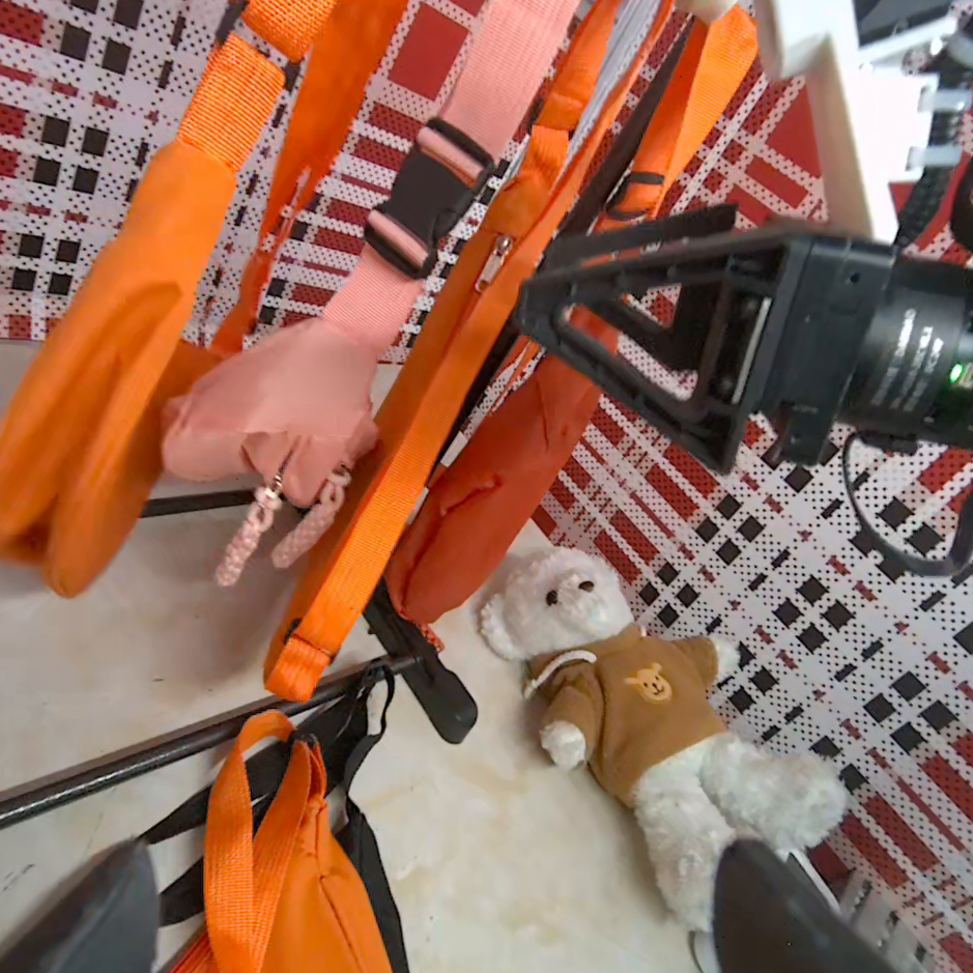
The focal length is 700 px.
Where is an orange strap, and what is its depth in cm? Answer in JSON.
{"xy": [538, 193], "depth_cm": 34.8}
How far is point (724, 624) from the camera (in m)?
0.748
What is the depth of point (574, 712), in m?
0.563
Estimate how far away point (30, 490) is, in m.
0.349
